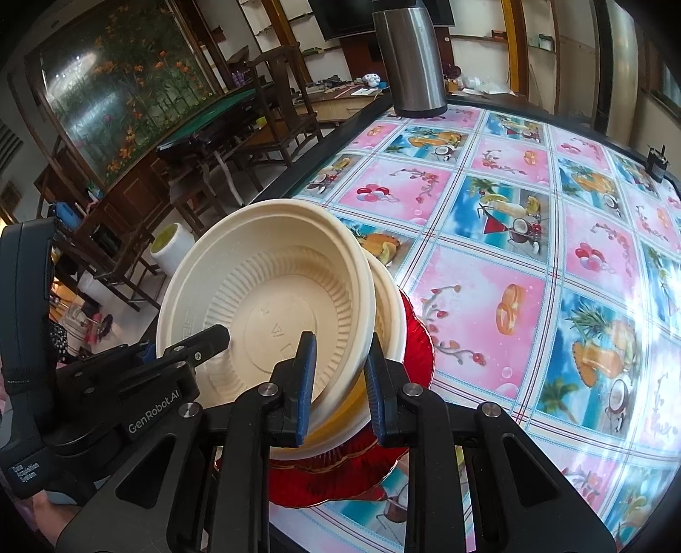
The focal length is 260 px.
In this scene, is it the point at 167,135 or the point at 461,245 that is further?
the point at 167,135

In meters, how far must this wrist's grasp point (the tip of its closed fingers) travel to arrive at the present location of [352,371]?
0.031

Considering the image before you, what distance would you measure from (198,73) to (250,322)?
3515 millimetres

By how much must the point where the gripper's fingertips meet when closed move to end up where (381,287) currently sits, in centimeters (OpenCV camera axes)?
(2.2, -3.1, 1.1)

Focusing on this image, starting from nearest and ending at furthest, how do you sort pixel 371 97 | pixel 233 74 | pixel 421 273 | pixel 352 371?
pixel 352 371 → pixel 421 273 → pixel 371 97 → pixel 233 74

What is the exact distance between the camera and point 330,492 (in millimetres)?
130

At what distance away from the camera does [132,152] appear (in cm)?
186.3

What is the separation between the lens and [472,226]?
10.46 inches

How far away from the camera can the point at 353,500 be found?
5.88 inches

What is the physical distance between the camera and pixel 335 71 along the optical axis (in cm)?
214.7

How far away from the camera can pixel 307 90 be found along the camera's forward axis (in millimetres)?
2340

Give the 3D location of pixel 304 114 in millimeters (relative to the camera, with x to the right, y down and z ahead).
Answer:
(-210, -1035, 1422)

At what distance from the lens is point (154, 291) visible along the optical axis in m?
1.614

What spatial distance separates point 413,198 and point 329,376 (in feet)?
0.846

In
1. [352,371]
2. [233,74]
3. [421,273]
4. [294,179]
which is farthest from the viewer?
[233,74]

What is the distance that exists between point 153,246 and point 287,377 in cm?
165.0

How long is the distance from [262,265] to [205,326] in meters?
0.063

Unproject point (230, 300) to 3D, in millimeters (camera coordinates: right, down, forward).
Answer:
(-80, 17, 185)

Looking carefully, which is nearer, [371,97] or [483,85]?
[483,85]

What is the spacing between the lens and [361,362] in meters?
0.100

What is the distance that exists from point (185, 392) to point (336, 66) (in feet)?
9.895

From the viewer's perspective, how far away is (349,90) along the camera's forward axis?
6.622 ft

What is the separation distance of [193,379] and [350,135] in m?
0.508

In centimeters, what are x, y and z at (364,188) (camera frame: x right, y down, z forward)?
(3.8, -12.7, 35.5)

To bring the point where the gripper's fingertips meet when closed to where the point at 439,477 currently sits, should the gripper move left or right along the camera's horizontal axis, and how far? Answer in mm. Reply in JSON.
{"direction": "right", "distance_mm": 22}

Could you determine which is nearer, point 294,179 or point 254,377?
point 254,377

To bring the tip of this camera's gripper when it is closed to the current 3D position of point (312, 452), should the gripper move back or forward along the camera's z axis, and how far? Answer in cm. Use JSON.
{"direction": "back", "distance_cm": 2.0}
